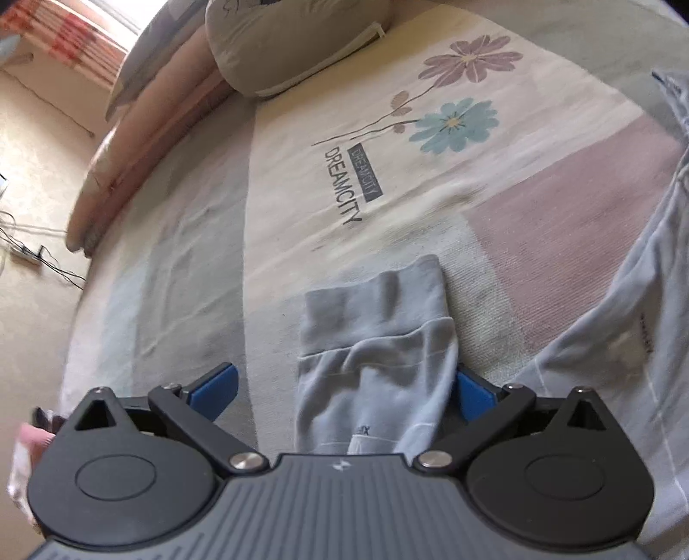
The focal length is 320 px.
Identify the one closer to the camera: pixel column 206, row 46 or pixel column 474, row 83.
pixel column 474, row 83

How far is pixel column 449, row 334 from me, looking through this camera in cm? Digits only.
14.5

Pixel column 449, row 334 to pixel column 474, row 83, how far in cm? Digits only.
22.2

How much distance separates the camera from pixel column 152, row 188 in cm? Digits only.
62.4

